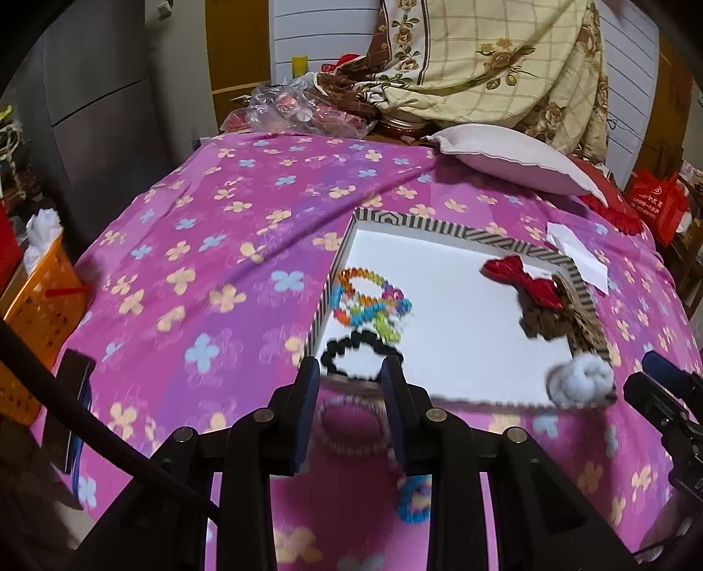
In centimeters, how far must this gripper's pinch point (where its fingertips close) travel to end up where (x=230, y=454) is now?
8.0

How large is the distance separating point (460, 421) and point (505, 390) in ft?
0.65

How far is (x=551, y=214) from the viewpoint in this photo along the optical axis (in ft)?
1.40

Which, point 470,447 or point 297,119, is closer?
point 470,447

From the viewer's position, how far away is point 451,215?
40.3 centimetres

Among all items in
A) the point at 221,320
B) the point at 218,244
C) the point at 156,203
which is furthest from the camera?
the point at 156,203

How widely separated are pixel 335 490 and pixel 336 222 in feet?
1.07

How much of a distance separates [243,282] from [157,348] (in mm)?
130

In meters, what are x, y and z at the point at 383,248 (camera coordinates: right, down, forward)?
(0.040, -0.059, 0.341)

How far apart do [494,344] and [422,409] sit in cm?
21.4

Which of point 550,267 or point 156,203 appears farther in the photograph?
point 156,203

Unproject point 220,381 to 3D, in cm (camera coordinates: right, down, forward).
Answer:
(-12.3, 8.1, 22.3)

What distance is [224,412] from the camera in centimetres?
20.4

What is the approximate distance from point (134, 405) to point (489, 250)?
1.546ft

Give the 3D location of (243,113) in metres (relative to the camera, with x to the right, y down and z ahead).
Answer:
(-0.379, -0.631, 0.728)

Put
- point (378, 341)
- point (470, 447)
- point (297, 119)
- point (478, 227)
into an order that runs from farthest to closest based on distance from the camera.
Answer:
point (297, 119), point (478, 227), point (378, 341), point (470, 447)

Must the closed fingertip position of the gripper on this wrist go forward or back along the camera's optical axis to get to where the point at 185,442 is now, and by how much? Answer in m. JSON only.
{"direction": "back", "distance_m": 0.071}

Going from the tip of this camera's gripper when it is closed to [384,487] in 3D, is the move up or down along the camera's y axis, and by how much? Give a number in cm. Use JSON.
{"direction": "down", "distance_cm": 11.6}

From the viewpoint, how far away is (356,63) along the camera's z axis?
671 millimetres

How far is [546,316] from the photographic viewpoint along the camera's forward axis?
24.7cm

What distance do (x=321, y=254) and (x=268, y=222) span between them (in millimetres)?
109

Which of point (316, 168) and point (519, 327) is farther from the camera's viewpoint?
point (316, 168)

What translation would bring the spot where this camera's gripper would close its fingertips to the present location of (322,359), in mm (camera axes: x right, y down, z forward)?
(-26, 22, 102)

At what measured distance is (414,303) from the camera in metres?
0.29

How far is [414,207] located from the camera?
41.5cm

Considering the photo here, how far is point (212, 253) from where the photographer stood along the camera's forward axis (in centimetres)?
31.4

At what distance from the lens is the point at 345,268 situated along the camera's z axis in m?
0.32
